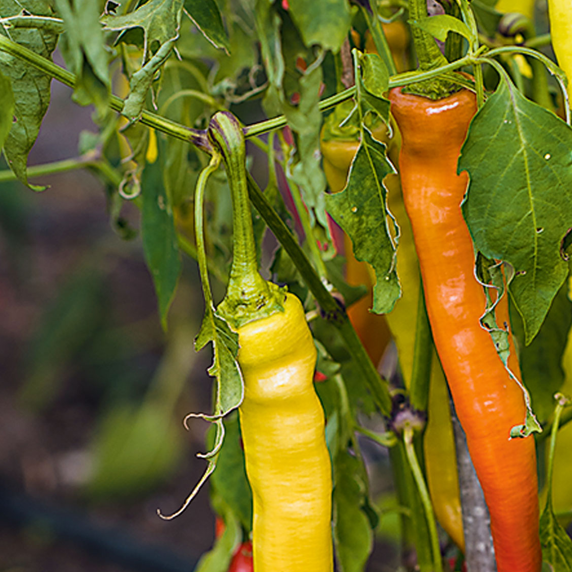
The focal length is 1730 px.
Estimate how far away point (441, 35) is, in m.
0.41
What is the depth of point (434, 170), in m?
0.42
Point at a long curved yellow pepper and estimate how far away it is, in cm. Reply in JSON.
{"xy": [277, 559], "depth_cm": 43.5}
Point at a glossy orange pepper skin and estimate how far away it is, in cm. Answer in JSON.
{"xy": [474, 362], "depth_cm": 43.5}
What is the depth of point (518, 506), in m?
0.45
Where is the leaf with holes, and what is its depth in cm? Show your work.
Location: (527, 196)
Edge pixels: (510, 84), (532, 338)
Size in the image = √((532 − 510)² + (338 − 84)²) = 255 px
Real size ≈ 5.9 cm
Depth = focal length × real size / size in the image = 1730 × 5.9 / 255 = 40.0 cm
